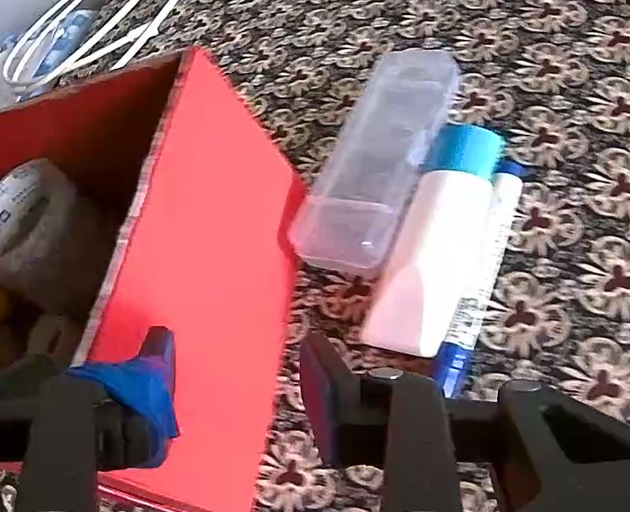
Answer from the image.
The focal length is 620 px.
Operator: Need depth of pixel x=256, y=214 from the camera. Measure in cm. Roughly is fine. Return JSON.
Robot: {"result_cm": 31}
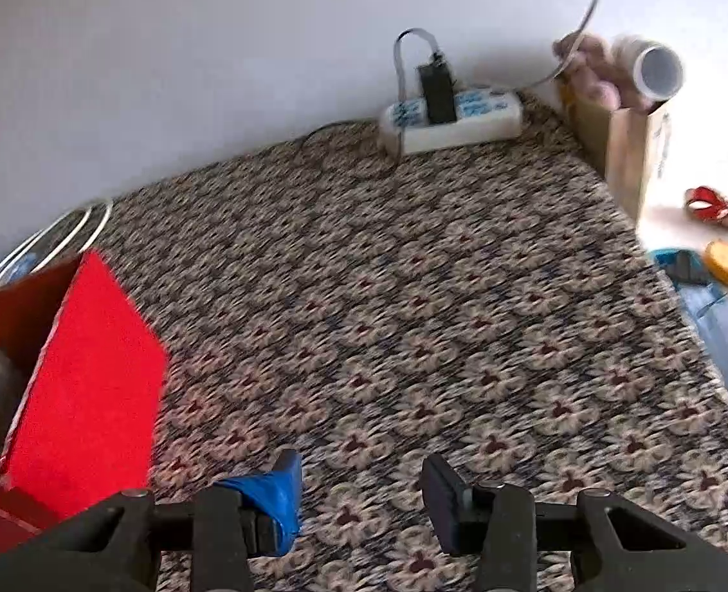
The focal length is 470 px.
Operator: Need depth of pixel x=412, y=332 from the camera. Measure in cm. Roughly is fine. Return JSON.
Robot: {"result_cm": 35}
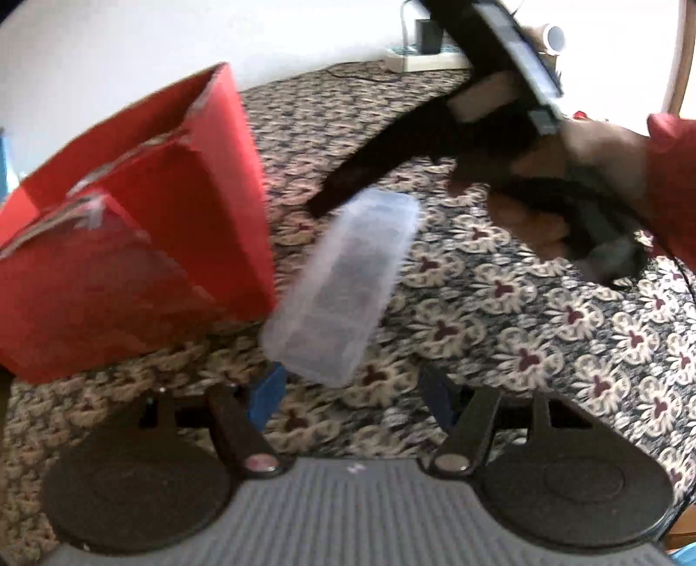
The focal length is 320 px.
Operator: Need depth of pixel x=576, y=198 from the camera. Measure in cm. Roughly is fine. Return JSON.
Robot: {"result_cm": 12}
